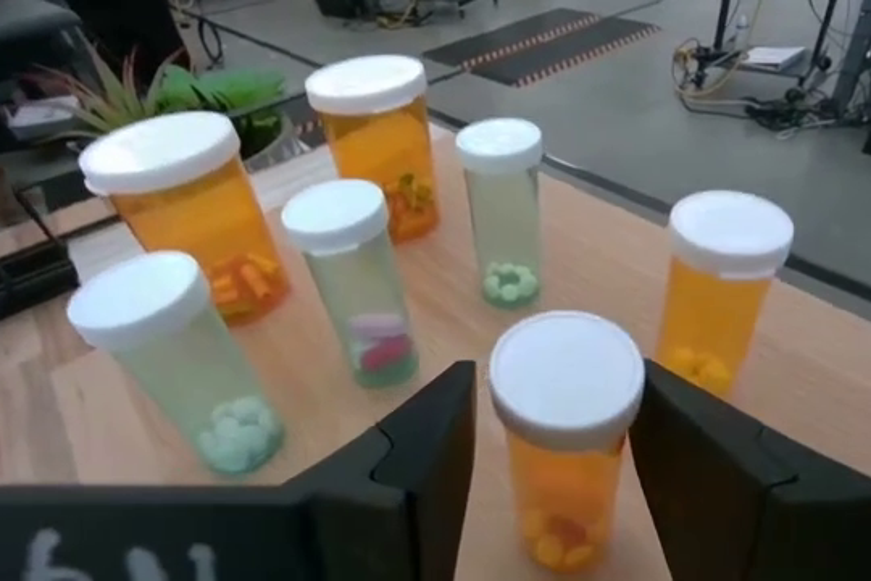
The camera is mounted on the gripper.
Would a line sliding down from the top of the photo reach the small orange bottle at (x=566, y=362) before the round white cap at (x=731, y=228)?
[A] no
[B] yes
A

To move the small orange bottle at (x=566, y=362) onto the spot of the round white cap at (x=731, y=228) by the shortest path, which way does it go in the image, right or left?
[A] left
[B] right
B

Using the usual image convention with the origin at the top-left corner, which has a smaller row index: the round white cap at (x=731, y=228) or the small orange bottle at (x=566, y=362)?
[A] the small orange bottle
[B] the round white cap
B

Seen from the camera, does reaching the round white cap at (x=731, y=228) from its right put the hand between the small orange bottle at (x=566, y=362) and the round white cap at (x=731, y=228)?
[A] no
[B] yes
A

